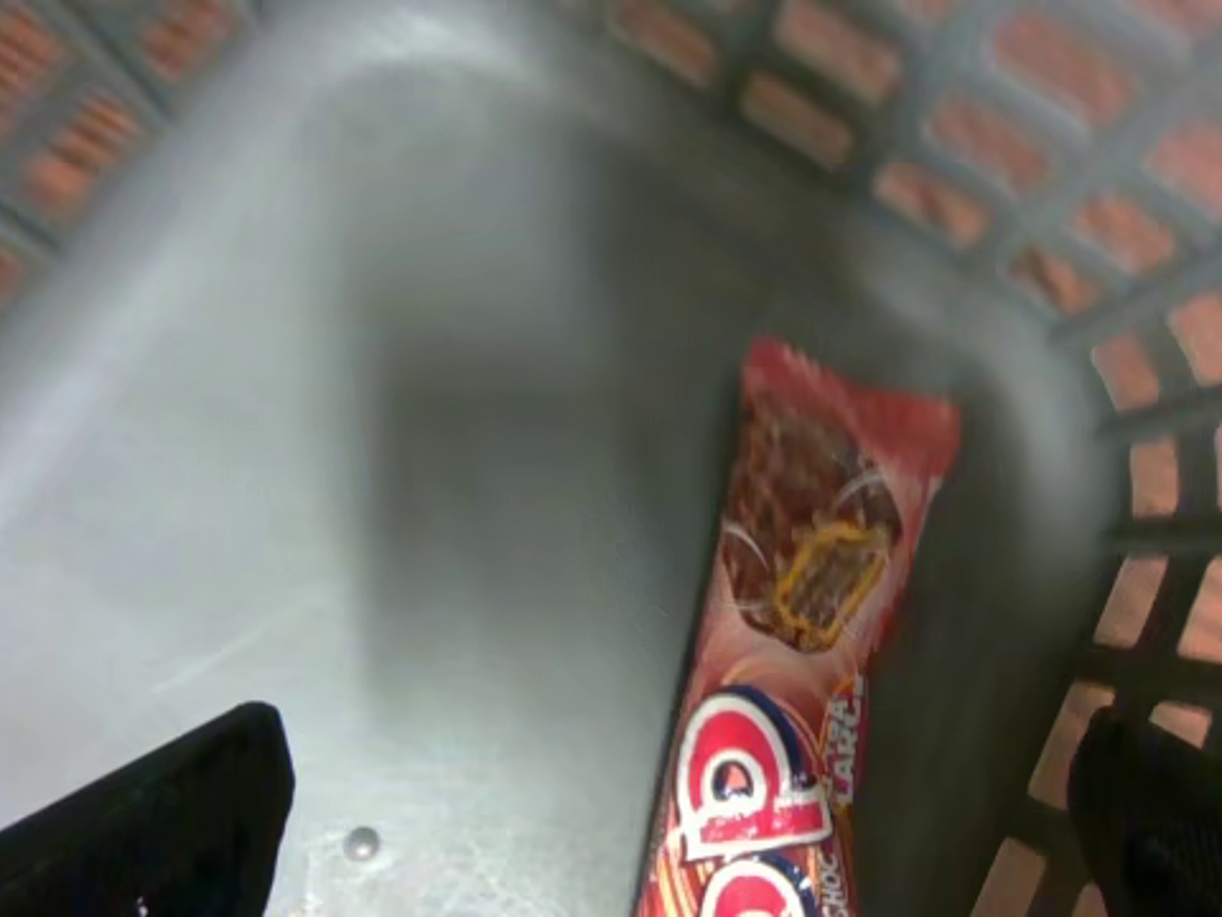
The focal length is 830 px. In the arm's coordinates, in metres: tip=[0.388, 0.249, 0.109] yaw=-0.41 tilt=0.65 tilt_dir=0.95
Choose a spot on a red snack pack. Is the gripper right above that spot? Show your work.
Red snack pack: at (849, 447)
Going straight down, the gripper lands at: (607, 684)
Error right in the image ≈ 0.050 m
Error up in the image ≈ 0.051 m
Image right, in the arm's axes = (cos(yaw), sin(yaw)) = (cos(-0.41), sin(-0.41)) = (0.917, -0.399)
Image up, in the arm's axes = (-sin(yaw), cos(yaw)) = (0.399, 0.917)
Move = error right × image right + error up × image up = 0.050 × (0.917, -0.399) + 0.051 × (0.399, 0.917) = (0.066, 0.027) m
Goal = tip + move = (0.388, 0.249) + (0.066, 0.027) = (0.454, 0.276) m
Length of the move = √(0.066² + 0.027²) = 0.071 m
Lined up (within 0.02 m)? 0.071 ≥ 0.02, so no
